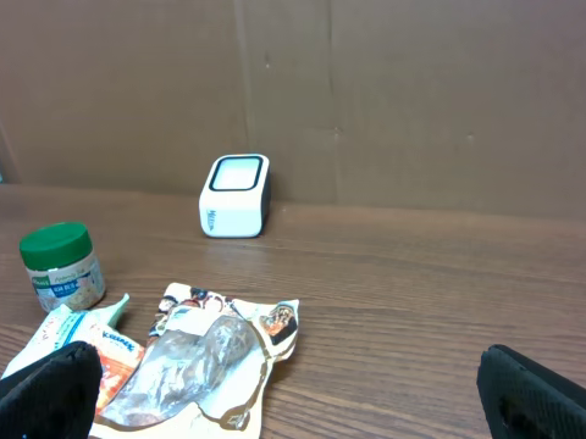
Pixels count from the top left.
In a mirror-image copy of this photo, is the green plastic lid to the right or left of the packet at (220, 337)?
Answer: Right
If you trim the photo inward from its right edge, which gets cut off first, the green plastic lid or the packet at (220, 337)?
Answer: The packet
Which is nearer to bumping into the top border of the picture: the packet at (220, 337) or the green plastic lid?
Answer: The green plastic lid
